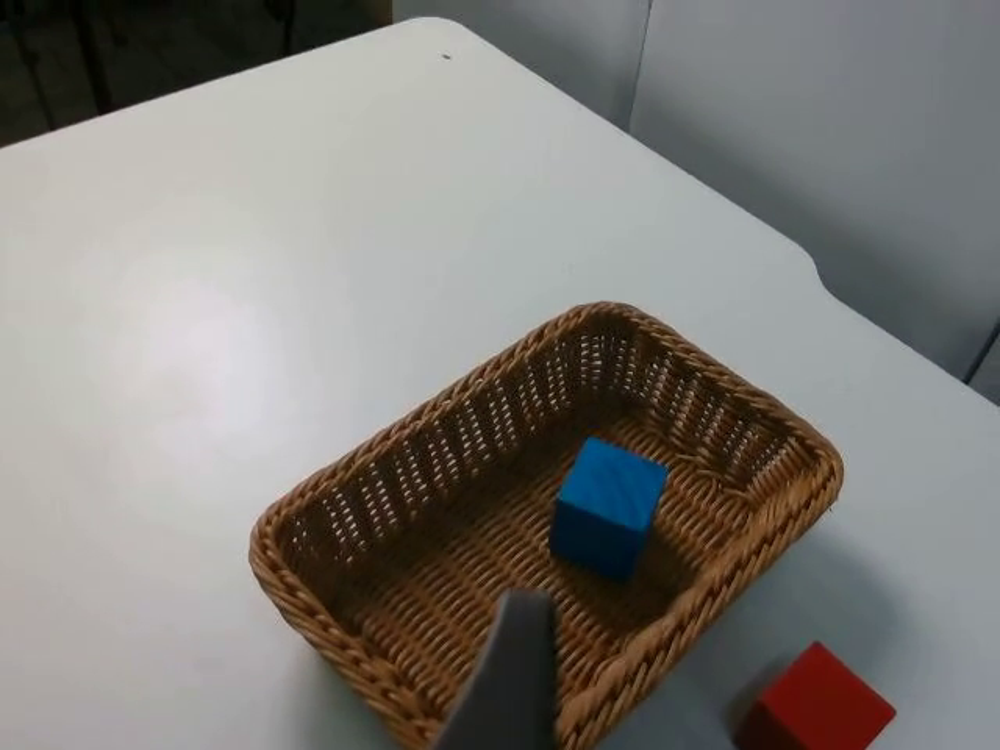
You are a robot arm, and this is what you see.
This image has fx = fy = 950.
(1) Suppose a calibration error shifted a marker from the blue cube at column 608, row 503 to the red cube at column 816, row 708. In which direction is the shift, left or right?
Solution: Right.
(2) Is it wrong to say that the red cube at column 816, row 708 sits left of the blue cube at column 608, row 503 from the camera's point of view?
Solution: Yes.
